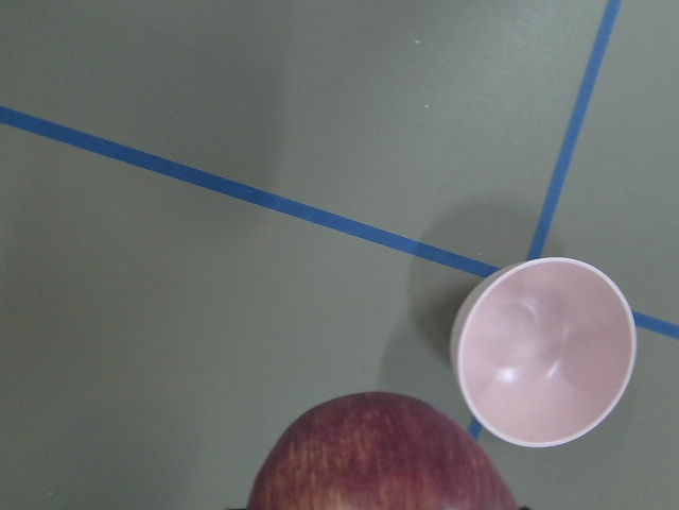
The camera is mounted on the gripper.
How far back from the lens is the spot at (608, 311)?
32.7 centimetres
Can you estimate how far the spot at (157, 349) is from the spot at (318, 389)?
11.4 centimetres
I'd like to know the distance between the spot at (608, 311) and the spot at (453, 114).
17.0 centimetres
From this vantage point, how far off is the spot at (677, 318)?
38.3 centimetres
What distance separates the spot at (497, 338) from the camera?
35.1 centimetres
